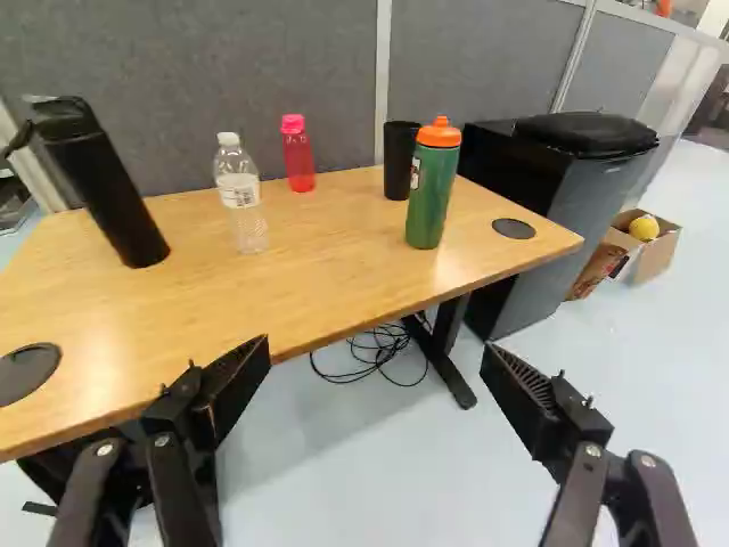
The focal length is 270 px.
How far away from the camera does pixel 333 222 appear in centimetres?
61.0

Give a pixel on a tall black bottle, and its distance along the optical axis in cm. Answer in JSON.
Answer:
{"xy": [109, 188], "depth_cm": 37.8}

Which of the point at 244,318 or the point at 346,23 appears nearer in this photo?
the point at 244,318

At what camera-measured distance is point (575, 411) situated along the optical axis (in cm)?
11.3

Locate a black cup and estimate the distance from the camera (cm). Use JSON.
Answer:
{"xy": [400, 160], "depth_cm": 63.4}

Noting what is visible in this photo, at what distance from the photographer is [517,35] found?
2.881ft

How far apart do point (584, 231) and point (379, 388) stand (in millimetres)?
959

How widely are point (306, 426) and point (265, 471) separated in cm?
16.4

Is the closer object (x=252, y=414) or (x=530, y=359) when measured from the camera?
(x=252, y=414)

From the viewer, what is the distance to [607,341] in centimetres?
123.8

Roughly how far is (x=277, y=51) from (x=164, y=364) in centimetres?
73.0

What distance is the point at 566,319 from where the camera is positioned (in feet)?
4.400

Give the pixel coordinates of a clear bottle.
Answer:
(240, 199)

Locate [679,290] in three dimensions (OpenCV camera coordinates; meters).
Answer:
(1.768, 0.034, 1.520)

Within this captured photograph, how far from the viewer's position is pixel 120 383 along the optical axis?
0.310 metres

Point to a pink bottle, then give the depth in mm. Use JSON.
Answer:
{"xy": [299, 157], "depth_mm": 672}

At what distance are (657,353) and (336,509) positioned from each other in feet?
4.861

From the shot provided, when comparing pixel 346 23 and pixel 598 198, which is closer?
pixel 346 23

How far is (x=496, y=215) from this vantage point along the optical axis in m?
0.654

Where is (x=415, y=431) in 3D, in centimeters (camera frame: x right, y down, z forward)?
(13.7, 49.3, 90.7)

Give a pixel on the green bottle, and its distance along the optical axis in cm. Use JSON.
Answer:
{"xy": [429, 193], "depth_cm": 46.3}

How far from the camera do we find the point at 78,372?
317 millimetres
